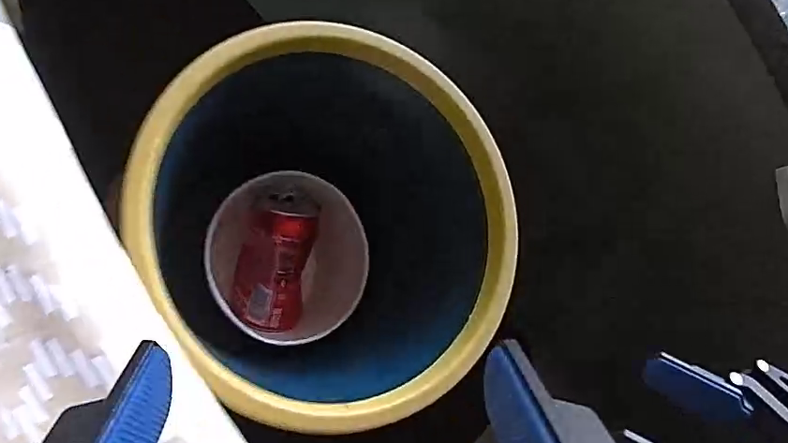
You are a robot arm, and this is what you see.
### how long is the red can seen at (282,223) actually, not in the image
about 11.6 cm

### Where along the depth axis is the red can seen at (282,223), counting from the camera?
about 43.5 cm

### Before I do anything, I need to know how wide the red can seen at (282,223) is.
about 5.1 cm

